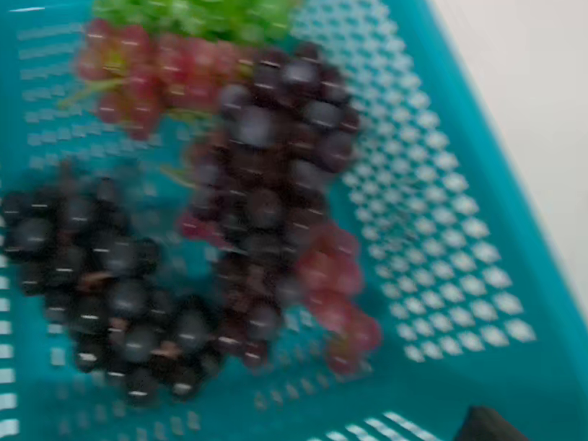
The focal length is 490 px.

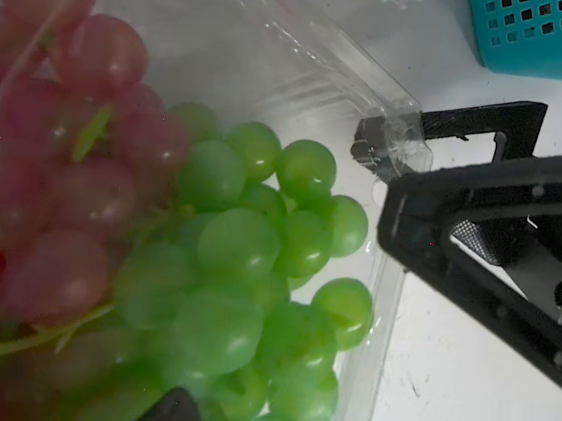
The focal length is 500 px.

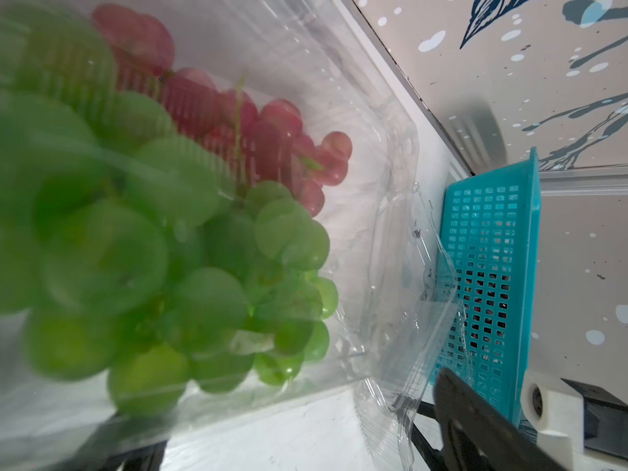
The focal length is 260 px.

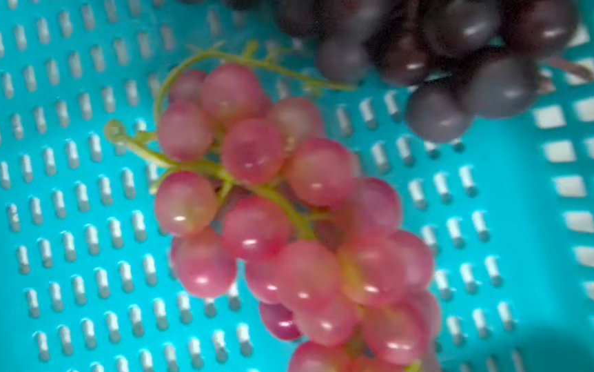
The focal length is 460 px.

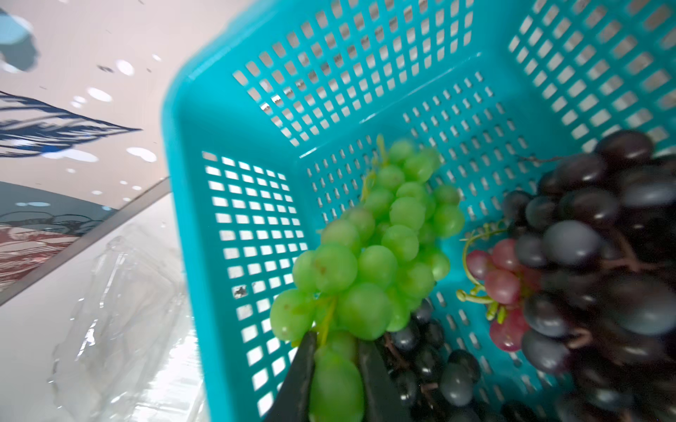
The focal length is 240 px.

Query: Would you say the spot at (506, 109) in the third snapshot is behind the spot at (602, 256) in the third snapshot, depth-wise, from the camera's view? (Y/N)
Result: N.
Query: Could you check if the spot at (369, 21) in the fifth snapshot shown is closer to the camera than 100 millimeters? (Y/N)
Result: N.
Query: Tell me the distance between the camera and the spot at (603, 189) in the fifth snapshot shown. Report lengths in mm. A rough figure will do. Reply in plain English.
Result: The spot at (603, 189) in the fifth snapshot shown has a depth from the camera of 105 millimeters.
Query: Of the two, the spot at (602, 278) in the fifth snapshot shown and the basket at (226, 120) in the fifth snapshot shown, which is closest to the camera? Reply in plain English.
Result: Between the basket at (226, 120) in the fifth snapshot shown and the spot at (602, 278) in the fifth snapshot shown, the nearer to the camera turns out to be the spot at (602, 278) in the fifth snapshot shown.
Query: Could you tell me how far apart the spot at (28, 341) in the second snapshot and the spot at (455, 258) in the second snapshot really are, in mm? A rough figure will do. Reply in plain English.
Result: distance from the spot at (28, 341) in the second snapshot to the spot at (455, 258) in the second snapshot is roughly 83 millimeters
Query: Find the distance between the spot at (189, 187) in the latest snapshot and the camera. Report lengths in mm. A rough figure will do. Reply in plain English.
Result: The picture puts the spot at (189, 187) in the latest snapshot at a depth of 135 millimeters.
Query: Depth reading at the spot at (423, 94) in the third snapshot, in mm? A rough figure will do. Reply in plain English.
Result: The spot at (423, 94) in the third snapshot has a depth from the camera of 367 millimeters.
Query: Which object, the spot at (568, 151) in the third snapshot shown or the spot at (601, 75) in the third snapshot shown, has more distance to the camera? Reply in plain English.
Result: Between the spot at (568, 151) in the third snapshot shown and the spot at (601, 75) in the third snapshot shown, the one lying at greater depth is the spot at (568, 151) in the third snapshot shown.
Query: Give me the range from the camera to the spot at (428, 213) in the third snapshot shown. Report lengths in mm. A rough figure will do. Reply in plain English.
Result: The spot at (428, 213) in the third snapshot shown lies at roughly 370 millimeters from the camera.
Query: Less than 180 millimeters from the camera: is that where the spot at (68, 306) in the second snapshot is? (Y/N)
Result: Y.
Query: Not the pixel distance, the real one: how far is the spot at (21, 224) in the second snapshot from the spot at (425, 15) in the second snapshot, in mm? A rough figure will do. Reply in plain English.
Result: The 3D distance between the spot at (21, 224) in the second snapshot and the spot at (425, 15) in the second snapshot comes to 234 millimeters.
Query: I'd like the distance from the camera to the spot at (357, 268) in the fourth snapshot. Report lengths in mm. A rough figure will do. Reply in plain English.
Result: Measured from the camera, the spot at (357, 268) in the fourth snapshot is 140 millimeters away.
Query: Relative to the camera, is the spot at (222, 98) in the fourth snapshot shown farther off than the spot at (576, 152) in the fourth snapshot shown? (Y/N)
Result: N.
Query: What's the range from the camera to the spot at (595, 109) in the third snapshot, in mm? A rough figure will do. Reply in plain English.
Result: The z-distance from the camera to the spot at (595, 109) in the third snapshot is 372 millimeters.
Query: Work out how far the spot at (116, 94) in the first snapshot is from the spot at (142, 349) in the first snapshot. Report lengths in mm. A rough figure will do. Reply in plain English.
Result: The real-world distance between the spot at (116, 94) in the first snapshot and the spot at (142, 349) in the first snapshot is approximately 134 millimeters.
